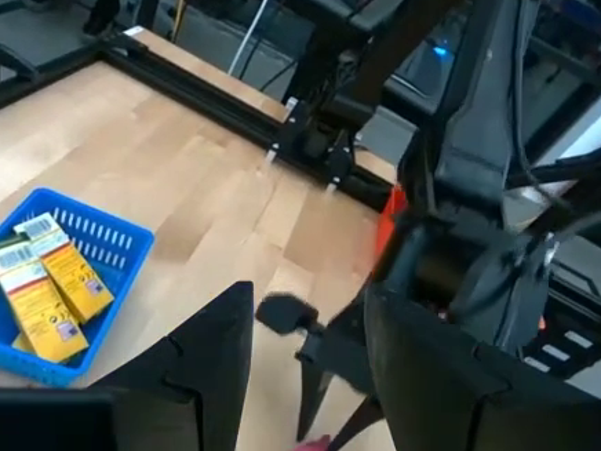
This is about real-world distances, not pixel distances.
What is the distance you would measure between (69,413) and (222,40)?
10.402ft

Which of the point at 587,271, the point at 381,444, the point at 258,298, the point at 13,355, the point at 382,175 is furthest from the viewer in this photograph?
the point at 587,271

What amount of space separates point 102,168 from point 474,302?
0.44 meters

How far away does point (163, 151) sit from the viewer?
1.946 feet

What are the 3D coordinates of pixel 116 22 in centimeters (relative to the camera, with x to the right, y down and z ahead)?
(-105.4, -116.0, 245.8)

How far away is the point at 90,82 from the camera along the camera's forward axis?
2.053 feet

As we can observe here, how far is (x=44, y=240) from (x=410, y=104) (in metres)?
0.85

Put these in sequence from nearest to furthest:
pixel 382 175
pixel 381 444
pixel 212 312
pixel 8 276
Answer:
pixel 212 312
pixel 8 276
pixel 381 444
pixel 382 175

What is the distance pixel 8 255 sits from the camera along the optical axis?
1.052 feet

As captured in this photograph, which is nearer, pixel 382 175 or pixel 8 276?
pixel 8 276

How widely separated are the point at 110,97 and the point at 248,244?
1.013ft

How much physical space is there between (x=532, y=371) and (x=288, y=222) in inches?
21.37

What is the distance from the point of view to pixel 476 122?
0.34 meters

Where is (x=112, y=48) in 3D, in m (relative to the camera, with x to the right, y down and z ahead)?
(-0.302, -0.283, 0.689)

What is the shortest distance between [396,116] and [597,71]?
2.79 m

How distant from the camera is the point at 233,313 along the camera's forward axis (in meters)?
0.09

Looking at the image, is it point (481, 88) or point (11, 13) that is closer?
point (481, 88)

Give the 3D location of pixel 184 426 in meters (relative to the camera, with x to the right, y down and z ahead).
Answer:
(-0.014, 0.023, 0.051)

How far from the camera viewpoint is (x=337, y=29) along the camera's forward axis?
3.230ft

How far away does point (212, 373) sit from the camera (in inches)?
2.49

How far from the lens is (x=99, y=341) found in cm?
31.5

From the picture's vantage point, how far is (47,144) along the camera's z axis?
503 mm
